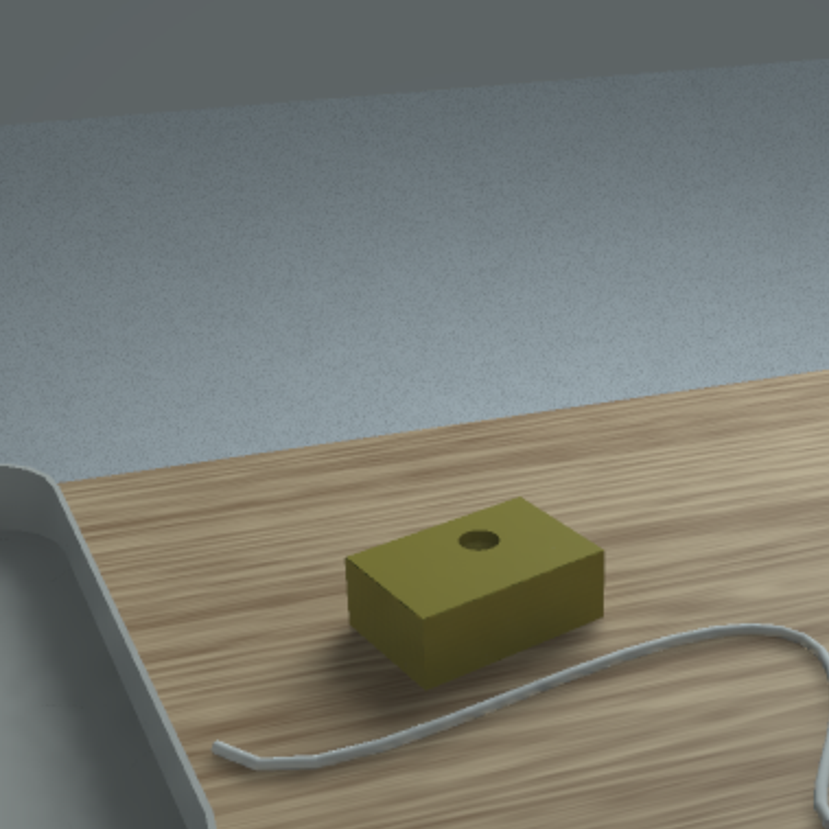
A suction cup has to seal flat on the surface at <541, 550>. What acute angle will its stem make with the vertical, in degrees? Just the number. 0
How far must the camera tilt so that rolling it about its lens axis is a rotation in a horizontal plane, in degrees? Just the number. 65
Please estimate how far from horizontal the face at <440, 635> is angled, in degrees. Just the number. 90
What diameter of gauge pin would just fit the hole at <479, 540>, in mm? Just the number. 17
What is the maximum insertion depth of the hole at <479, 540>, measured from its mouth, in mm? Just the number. 5
